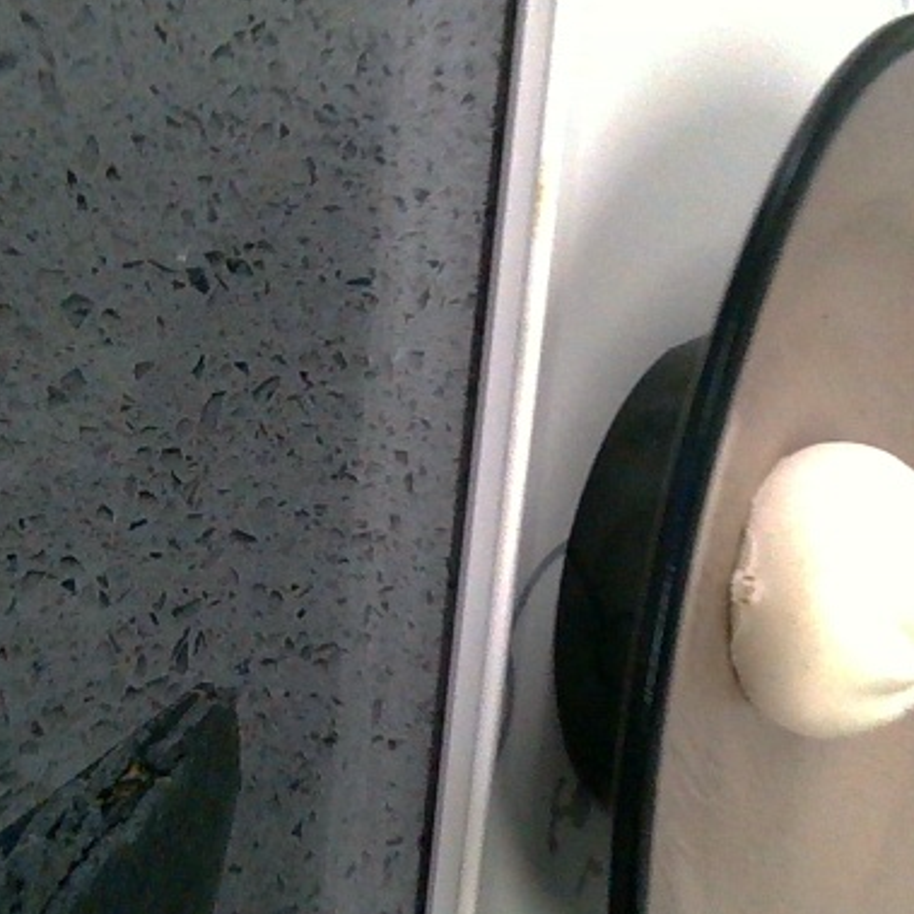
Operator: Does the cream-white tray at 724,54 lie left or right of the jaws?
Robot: For the cream-white tray at 724,54, it's right.
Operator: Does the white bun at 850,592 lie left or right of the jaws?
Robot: For the white bun at 850,592, it's right.
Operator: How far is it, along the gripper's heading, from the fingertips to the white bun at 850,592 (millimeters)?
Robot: I'd say 59 millimeters.
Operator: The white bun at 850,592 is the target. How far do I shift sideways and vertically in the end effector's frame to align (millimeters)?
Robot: To line the gripper up with the white bun at 850,592 in its own frame, it should move 47 millimeters right and 26 millimeters down.
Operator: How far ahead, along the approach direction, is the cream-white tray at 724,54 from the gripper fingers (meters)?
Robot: The cream-white tray at 724,54: 0.149 meters.
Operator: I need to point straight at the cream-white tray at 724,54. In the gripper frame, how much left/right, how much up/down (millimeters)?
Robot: It's 33 millimeters right and 50 millimeters up in the gripper's frame.
